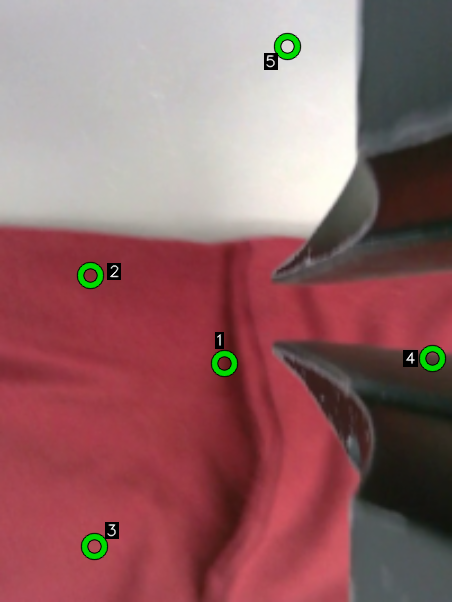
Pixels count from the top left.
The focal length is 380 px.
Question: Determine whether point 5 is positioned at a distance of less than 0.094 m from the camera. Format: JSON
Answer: {"value": false}

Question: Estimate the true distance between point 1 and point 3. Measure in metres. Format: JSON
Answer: {"value_m": 0.11}

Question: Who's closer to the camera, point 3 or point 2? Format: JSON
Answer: {"value": "point 2"}

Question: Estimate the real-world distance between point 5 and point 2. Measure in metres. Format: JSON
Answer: {"value_m": 0.13}

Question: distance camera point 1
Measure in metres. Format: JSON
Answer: {"value_m": 0.18}

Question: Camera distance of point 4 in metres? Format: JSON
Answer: {"value_m": 0.09}

